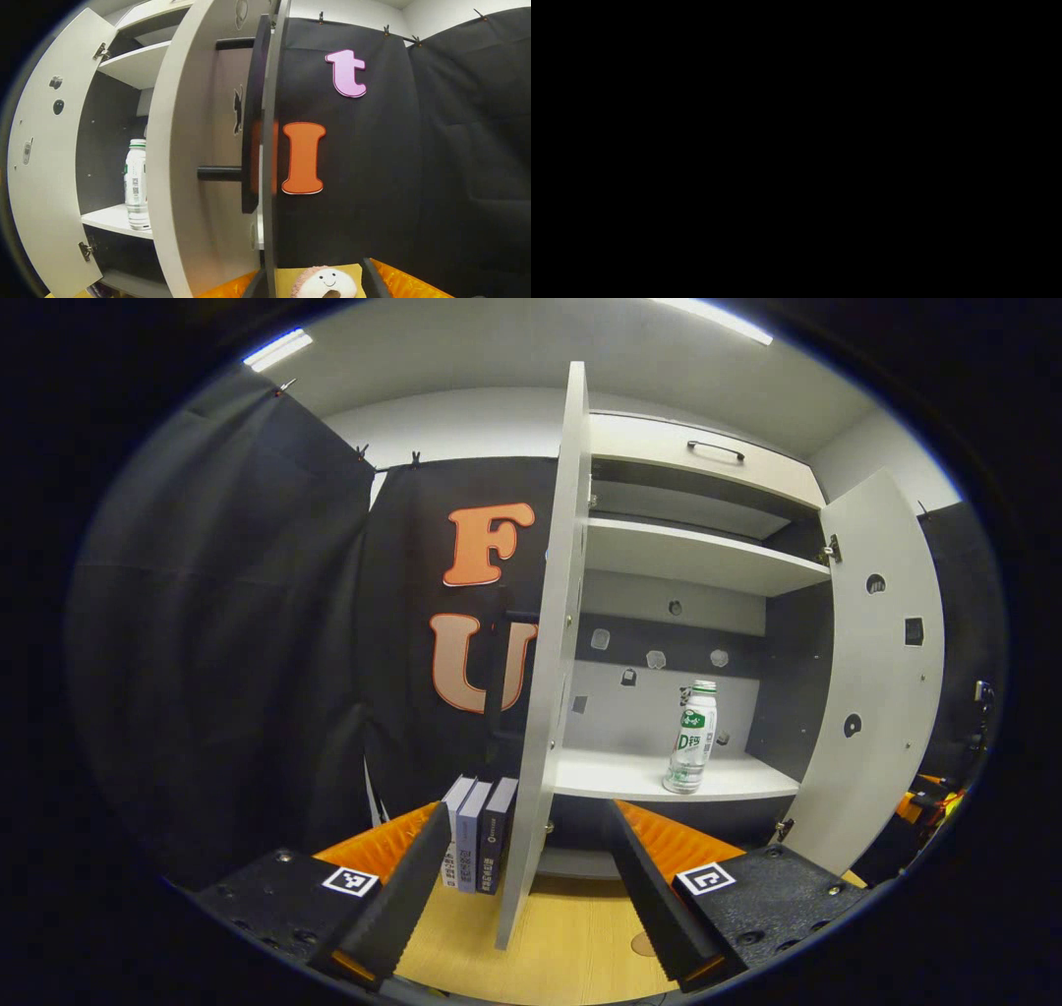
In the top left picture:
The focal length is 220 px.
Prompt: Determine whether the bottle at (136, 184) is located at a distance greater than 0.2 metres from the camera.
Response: Yes

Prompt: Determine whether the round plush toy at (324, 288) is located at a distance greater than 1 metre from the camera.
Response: No

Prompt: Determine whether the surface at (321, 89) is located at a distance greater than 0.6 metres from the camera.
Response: Yes

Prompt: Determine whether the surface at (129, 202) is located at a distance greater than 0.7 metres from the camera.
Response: No

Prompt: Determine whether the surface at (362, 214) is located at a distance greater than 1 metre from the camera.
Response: No

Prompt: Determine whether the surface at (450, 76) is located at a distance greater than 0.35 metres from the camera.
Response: Yes

